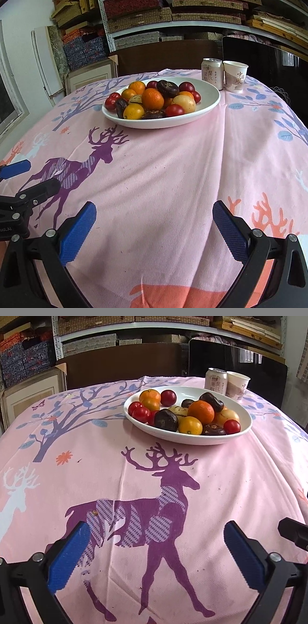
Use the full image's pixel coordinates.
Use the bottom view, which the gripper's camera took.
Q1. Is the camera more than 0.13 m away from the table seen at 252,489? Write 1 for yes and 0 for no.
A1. 1

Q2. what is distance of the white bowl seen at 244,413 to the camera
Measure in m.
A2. It's 0.296 m away.

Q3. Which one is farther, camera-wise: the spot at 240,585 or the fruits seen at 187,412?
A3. Probably the fruits seen at 187,412.

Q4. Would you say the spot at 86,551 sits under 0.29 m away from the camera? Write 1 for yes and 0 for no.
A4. 1

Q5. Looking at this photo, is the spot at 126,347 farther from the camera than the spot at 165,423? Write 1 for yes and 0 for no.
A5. 1

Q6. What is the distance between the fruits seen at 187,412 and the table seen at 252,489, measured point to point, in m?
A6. That's roughly 0.162 m.

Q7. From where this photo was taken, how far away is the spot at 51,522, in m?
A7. That's 0.161 m.

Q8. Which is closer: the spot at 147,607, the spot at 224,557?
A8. The spot at 147,607, by the look of it.

